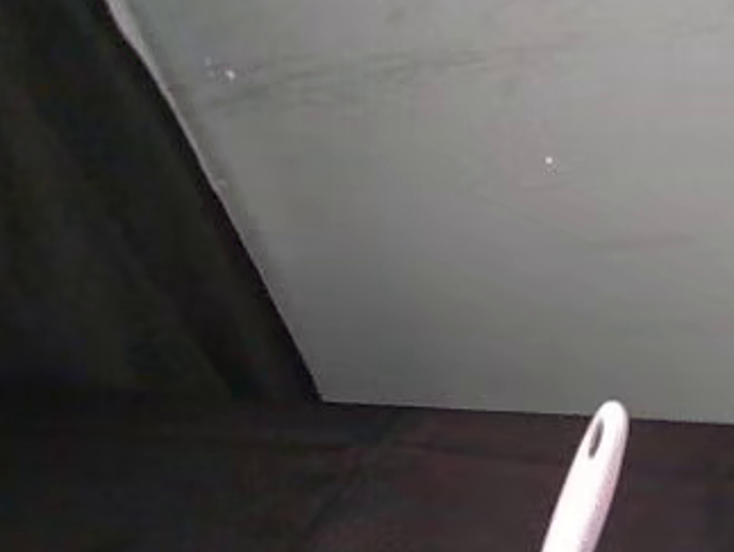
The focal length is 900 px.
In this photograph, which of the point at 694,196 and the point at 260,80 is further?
the point at 260,80

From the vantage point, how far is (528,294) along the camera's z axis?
87.4cm

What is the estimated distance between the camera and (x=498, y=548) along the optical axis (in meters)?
0.448

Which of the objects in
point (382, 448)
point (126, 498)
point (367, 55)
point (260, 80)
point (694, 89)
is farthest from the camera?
point (260, 80)

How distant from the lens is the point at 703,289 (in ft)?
2.512

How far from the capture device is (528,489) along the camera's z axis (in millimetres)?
473

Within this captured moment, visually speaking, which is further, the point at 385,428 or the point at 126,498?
the point at 126,498

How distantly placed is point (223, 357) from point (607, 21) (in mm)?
594

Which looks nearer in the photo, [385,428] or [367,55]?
[385,428]

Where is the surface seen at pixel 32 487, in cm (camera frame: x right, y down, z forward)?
(-25.0, 16.0, 69.3)

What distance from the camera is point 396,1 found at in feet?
2.545

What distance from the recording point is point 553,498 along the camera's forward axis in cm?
46.1

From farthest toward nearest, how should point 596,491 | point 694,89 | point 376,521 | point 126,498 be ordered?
point 694,89
point 126,498
point 376,521
point 596,491

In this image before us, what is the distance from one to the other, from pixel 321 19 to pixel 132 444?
1.346 feet

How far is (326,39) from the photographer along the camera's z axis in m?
0.839

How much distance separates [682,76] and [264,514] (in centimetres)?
44.6

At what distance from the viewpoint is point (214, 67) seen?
93.5 cm

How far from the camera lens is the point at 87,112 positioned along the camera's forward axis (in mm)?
954

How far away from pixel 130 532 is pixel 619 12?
0.513 metres

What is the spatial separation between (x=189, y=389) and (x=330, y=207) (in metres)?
0.290

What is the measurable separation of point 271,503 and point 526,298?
407 mm

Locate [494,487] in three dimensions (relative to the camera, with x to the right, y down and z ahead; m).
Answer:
(0.070, 0.116, 0.485)

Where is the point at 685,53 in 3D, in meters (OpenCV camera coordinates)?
(0.242, -0.169, 0.664)
